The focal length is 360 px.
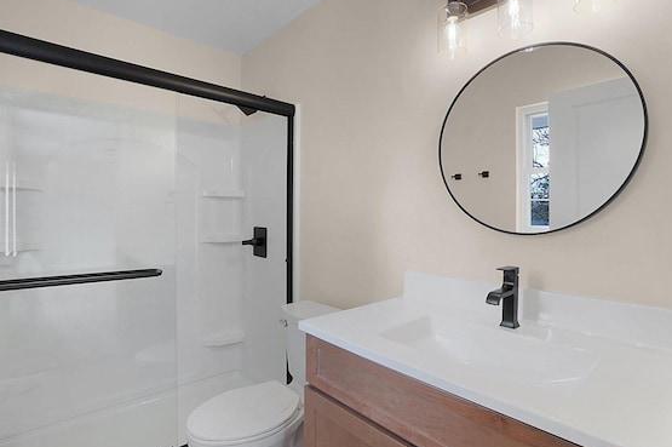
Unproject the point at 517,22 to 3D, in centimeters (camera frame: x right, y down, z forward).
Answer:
(57, -64, 115)

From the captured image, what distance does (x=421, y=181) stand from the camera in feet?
4.83

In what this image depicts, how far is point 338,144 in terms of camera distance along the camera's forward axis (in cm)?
185

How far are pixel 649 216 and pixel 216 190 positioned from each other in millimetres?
2159

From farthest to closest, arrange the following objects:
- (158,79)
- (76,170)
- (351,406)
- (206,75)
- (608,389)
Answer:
(206,75) > (76,170) > (158,79) > (351,406) > (608,389)

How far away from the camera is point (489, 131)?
4.21 ft

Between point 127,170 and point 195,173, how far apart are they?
382mm

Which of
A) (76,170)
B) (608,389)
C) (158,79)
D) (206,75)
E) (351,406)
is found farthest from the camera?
(206,75)

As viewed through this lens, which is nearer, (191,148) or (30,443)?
(30,443)

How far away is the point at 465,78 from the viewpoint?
4.39 ft

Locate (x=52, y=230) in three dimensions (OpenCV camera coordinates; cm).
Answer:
(-153, 4, 192)

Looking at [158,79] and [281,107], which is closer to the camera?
[158,79]

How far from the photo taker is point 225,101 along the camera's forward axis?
1880 millimetres

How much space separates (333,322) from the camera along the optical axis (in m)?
1.12

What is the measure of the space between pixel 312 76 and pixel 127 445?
2124 millimetres

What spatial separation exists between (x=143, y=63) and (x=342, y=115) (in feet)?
4.75

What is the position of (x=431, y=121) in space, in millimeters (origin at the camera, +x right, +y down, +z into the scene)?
(379, -405, 1438)

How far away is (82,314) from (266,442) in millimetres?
1396

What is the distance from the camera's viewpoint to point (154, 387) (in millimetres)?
2103

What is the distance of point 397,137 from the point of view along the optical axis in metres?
1.56

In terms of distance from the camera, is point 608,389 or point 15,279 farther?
point 15,279

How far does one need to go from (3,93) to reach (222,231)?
131 cm

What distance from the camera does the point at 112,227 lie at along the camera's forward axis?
2091mm
